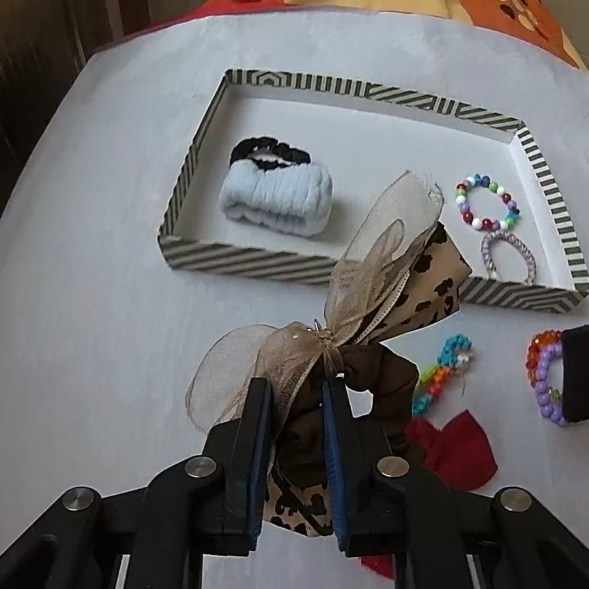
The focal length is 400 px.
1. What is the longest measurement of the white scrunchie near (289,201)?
Roughly 79 mm.
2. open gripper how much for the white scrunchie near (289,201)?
Roughly 45 mm.
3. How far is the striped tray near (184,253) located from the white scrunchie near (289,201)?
Roughly 80 mm.
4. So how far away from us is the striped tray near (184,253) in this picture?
Roughly 262 mm.
